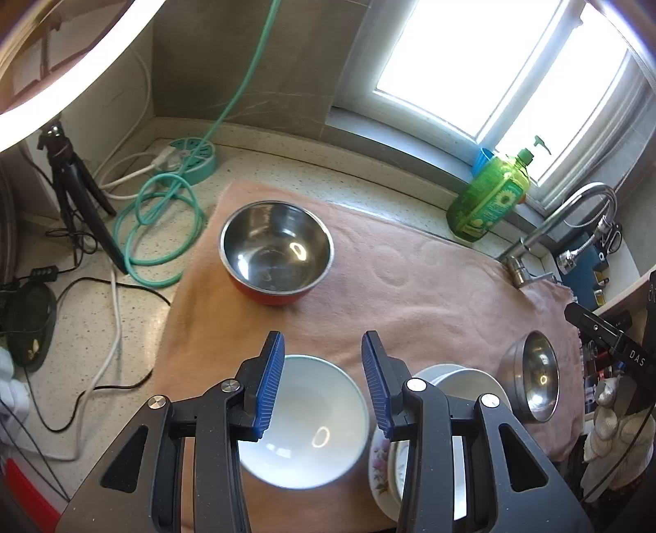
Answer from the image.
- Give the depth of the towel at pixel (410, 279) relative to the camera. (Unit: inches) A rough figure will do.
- 13 inches
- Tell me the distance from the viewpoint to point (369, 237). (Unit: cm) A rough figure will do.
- 35 centimetres
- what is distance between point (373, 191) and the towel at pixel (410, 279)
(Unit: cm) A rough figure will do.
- 22 centimetres
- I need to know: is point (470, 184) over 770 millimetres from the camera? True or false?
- false
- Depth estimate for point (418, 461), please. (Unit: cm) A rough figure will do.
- 4 centimetres
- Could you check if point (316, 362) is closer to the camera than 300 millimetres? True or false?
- true
